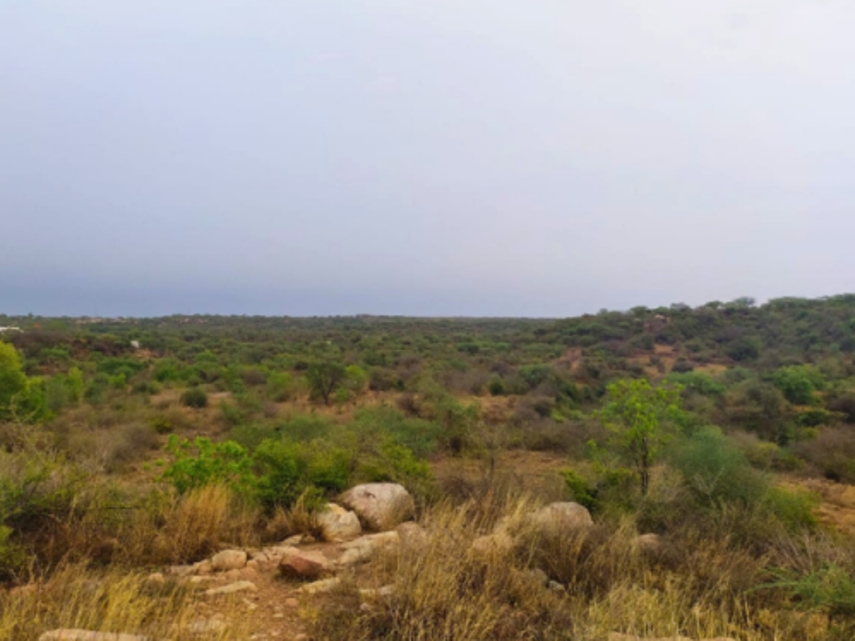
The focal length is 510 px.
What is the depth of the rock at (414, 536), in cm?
463.7
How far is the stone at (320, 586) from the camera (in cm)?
423.4
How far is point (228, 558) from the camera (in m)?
4.697
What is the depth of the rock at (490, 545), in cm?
450.8
